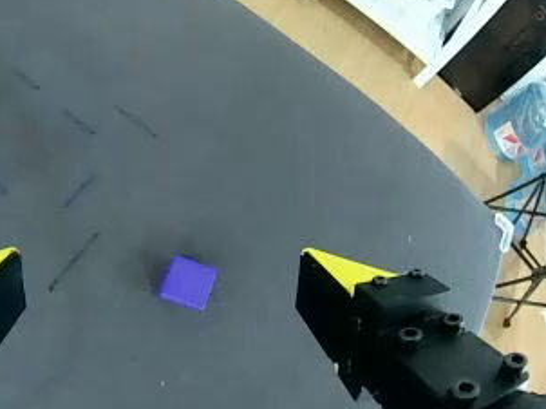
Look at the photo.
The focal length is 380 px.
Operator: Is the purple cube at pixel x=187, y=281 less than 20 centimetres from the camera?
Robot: nope
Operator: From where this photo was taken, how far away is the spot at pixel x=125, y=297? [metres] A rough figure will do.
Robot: It's about 0.26 metres away.
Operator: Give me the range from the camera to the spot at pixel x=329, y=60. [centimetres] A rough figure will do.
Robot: Maybe 136 centimetres.
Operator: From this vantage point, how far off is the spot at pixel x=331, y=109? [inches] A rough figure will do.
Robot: Close to 14 inches.
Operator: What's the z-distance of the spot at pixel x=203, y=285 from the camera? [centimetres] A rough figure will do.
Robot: Its depth is about 25 centimetres.
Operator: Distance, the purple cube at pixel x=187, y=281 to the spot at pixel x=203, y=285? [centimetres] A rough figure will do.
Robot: It's about 1 centimetre.
